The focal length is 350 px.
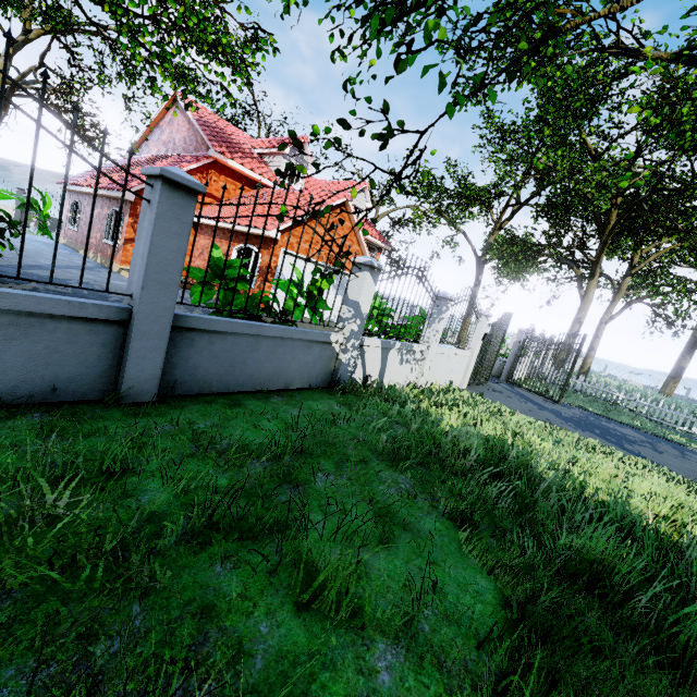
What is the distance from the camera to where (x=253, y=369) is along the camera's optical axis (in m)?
4.73

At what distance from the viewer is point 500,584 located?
7.98ft

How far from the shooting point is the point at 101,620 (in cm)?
153

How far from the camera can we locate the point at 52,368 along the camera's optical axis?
3.05 metres

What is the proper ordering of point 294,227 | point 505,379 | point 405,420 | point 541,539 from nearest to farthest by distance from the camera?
1. point 541,539
2. point 405,420
3. point 294,227
4. point 505,379

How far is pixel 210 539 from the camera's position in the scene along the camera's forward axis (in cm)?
212

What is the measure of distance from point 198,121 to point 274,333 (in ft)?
57.9

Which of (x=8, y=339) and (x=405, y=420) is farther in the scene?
(x=405, y=420)

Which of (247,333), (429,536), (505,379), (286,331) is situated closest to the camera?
(429,536)

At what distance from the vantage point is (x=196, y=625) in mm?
1618

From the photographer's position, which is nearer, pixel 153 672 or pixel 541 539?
pixel 153 672

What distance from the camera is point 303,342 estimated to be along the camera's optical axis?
5.30 meters

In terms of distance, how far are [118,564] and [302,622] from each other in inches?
39.2

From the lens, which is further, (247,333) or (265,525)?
(247,333)

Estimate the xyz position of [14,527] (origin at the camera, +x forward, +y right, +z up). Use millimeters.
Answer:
(1838, -1760, -945)

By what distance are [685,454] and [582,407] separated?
3934 millimetres

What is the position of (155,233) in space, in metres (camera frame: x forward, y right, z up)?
(3.21, -1.78, 1.06)

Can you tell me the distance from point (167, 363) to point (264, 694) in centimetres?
315

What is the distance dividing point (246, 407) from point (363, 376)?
10.0 ft

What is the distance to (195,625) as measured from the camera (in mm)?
1617

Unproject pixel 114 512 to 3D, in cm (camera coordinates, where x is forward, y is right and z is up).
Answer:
(173, -116, -81)

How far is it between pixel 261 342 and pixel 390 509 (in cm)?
282

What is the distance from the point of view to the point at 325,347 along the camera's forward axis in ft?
18.8
